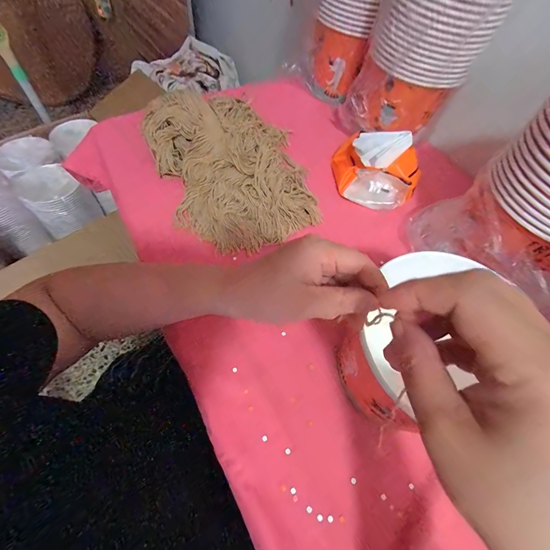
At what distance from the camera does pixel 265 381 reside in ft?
1.086

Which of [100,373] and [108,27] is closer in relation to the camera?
[100,373]

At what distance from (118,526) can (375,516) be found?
252 millimetres

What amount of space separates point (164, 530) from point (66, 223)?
36.20 inches

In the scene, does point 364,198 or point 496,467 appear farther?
point 364,198

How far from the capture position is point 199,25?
1048 millimetres

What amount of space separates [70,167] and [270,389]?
0.544m

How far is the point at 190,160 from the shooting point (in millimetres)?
448

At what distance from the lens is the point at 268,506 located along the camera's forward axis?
27.7 cm

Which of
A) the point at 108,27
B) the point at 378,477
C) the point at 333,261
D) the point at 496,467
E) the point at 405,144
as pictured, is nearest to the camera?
the point at 496,467

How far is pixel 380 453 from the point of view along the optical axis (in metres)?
0.306

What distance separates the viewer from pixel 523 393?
98 mm

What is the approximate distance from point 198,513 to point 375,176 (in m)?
0.505

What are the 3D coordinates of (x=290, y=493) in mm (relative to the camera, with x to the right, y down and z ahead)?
(15, 218, 283)

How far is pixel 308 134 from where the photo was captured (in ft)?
1.966

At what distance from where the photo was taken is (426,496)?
28.7 centimetres

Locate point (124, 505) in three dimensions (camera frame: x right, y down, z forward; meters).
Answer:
(-0.153, 0.234, 0.288)

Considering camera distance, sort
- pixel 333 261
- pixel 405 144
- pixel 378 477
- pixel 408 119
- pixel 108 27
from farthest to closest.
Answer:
pixel 108 27 → pixel 408 119 → pixel 405 144 → pixel 378 477 → pixel 333 261

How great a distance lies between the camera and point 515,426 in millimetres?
98

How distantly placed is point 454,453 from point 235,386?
0.826 ft

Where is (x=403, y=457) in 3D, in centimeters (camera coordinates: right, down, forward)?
(13.9, 19.8, 30.8)

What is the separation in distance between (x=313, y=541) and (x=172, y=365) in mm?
226
